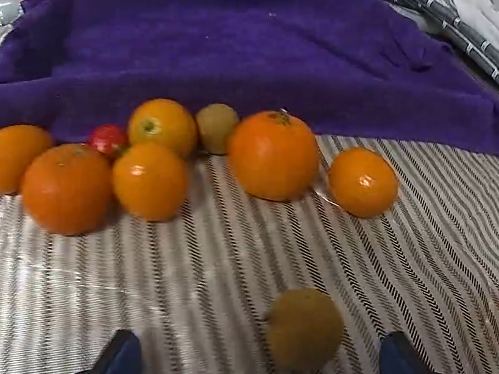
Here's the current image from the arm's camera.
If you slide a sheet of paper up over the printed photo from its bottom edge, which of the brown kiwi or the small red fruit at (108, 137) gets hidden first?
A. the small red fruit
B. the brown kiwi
B. the brown kiwi
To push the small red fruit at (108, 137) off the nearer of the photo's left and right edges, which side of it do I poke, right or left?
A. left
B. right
B. right
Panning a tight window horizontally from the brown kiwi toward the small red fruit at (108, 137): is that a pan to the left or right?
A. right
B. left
B. left
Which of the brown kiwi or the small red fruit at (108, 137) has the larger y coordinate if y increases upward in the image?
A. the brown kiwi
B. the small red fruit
B. the small red fruit
